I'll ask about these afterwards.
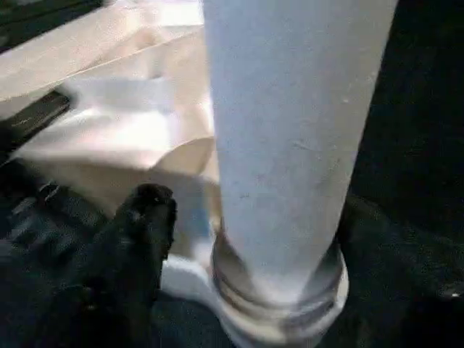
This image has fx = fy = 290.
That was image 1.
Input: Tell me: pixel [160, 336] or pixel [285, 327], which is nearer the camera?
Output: Comparing pixel [160, 336] with pixel [285, 327], the nearer to the camera is pixel [285, 327].
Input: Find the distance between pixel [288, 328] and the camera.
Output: In camera coordinates, pixel [288, 328] has a depth of 3.3 inches.
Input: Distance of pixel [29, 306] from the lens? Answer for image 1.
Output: Pixel [29, 306] lies at roughly 6.0 inches from the camera.
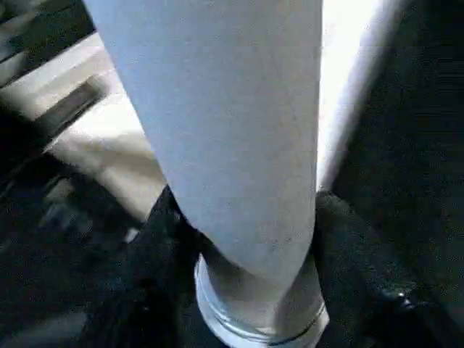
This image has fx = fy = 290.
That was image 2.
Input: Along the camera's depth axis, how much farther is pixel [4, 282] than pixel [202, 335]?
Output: Relative to the camera, pixel [4, 282] is deeper than pixel [202, 335] by 1.2 inches.
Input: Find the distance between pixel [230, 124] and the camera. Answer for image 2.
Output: The distance between the camera and pixel [230, 124] comes out to 2.2 inches.
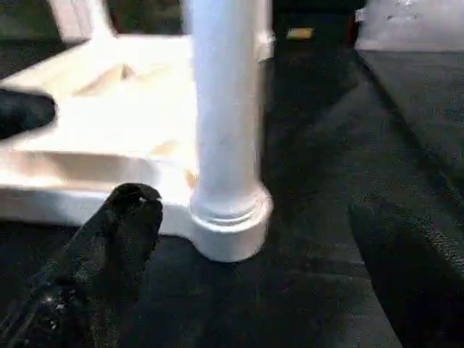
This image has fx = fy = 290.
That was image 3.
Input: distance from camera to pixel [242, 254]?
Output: The camera sees pixel [242, 254] at a depth of 8.1 inches.
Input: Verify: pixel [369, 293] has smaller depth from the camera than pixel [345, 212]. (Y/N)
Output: Y
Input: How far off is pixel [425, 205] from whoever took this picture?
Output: From where the picture was taken, pixel [425, 205] is about 10.2 inches away.
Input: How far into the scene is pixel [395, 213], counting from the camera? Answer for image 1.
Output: The camera depth at pixel [395, 213] is 7.4 inches.
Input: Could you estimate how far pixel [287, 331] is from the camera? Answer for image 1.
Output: The distance from the camera to pixel [287, 331] is 3.3 inches.
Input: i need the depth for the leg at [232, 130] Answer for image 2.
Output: As far as I can tell, the leg at [232, 130] is 2.2 inches from the camera.
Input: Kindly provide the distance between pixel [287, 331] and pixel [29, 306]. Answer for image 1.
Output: Going straight from pixel [287, 331] to pixel [29, 306] covers 5.8 inches.
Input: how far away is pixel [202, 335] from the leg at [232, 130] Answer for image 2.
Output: Pixel [202, 335] lies at a distance from the leg at [232, 130] of about 4.9 inches.
